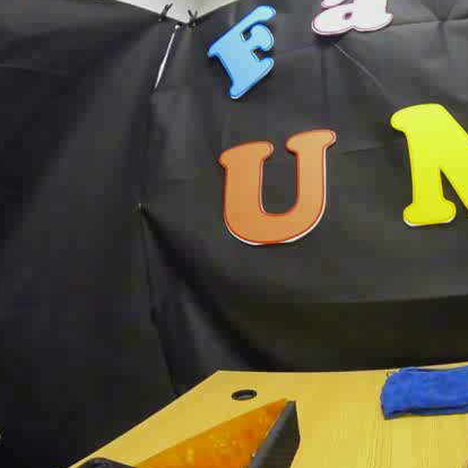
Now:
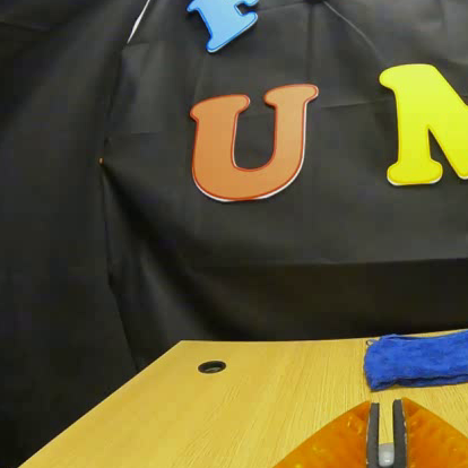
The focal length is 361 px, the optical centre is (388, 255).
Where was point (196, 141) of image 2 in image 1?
[225, 188]
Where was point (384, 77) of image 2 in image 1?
[395, 120]
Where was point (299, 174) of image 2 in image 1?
[321, 218]
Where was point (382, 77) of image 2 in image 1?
[393, 120]
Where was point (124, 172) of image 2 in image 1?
[161, 216]
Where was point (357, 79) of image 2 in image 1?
[371, 122]
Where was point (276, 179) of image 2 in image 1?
[301, 223]
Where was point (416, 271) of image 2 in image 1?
[435, 307]
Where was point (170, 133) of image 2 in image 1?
[201, 179]
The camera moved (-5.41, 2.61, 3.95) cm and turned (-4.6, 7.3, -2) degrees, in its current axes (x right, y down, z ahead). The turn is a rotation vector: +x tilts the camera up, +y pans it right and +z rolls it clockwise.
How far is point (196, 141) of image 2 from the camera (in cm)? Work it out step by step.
In image 1: (225, 188)
Lens distortion: too large to triangulate
Estimated depth ≈ 69.9 cm
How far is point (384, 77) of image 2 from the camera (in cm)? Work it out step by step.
In image 1: (395, 120)
Lens distortion: too large to triangulate
Estimated depth ≈ 67.7 cm
